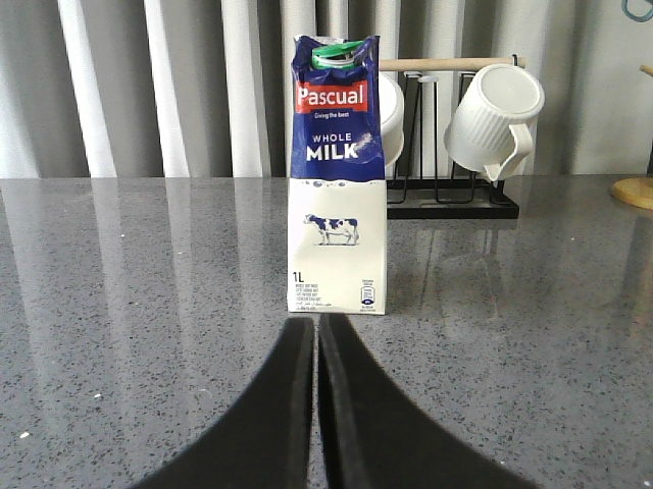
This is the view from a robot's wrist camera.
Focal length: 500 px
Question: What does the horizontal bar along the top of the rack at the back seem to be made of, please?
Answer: Light-coloured wood

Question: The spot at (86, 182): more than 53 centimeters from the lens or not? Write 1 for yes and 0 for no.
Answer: 1

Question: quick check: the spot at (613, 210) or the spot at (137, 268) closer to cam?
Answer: That's the spot at (137, 268).

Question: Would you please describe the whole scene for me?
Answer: A blue and white carton of Pascual whole milk stands on a speckled grey countertop. Behind it, white mugs hang on a black rack with a wooden bar, in front of a pale, vertically ridged backdrop. A dark gripper part reaches in from the bottom of the view.

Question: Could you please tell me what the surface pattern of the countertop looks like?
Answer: Grey with fine light speckles

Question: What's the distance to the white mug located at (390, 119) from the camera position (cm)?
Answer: Roughly 50.7 centimeters from the viewpoint.

